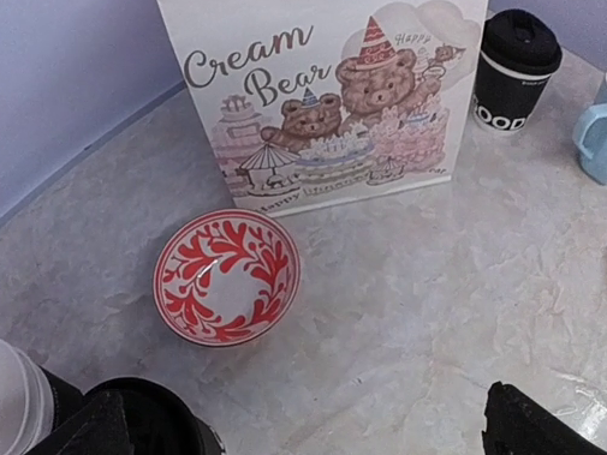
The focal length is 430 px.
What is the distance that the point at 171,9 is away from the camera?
8.16 inches

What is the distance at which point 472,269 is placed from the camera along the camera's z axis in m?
0.36

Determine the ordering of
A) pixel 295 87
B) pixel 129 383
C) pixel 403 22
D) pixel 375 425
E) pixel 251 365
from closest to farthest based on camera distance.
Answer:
1. pixel 129 383
2. pixel 403 22
3. pixel 295 87
4. pixel 375 425
5. pixel 251 365

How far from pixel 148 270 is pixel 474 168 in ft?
1.12

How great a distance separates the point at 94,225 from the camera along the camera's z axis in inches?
16.60

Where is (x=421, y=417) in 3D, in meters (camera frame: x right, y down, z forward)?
(0.090, 0.146, 0.296)

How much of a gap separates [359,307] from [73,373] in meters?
0.27

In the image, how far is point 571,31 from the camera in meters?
0.55

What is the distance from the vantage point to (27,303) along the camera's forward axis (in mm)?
377

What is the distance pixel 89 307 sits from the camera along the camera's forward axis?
370 millimetres

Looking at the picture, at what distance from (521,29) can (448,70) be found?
0.15m

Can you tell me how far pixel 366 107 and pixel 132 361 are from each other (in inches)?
11.27

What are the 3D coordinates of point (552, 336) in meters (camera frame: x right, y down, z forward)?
(0.212, 0.096, 0.313)

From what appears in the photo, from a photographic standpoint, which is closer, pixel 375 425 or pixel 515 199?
pixel 375 425

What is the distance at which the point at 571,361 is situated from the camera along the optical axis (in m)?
0.30

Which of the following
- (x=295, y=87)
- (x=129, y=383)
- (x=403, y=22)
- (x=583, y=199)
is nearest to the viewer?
(x=129, y=383)

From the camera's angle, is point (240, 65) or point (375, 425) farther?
point (375, 425)

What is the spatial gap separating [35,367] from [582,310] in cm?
43.6

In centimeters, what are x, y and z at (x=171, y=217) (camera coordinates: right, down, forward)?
(-13.3, -0.9, 41.5)

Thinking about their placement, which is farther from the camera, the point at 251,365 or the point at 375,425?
the point at 251,365

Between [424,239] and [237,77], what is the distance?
22.1 centimetres

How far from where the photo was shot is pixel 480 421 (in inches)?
11.32

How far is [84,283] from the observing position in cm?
38.4
